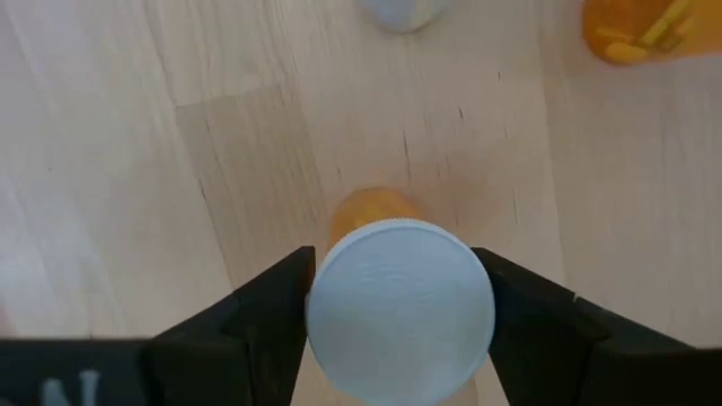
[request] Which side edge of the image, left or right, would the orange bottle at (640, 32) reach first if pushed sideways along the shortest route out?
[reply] right
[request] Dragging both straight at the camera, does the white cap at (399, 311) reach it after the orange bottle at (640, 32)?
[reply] no
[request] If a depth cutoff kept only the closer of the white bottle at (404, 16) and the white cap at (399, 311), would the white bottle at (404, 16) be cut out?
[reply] yes
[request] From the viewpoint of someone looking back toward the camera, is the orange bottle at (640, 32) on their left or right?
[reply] left
